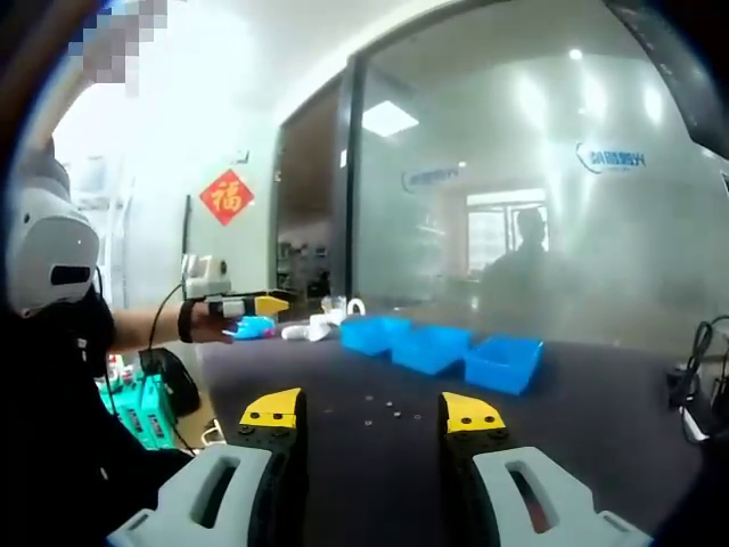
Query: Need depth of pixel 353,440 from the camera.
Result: 23.7 centimeters.
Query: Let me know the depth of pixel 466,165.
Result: 68.6 centimeters from the camera.
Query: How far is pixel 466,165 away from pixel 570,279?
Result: Around 47.5 centimeters.
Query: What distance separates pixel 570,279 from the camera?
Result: 49.9 centimeters from the camera.
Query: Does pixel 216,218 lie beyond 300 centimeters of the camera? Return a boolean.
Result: false
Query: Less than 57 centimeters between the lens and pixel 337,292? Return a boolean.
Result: false
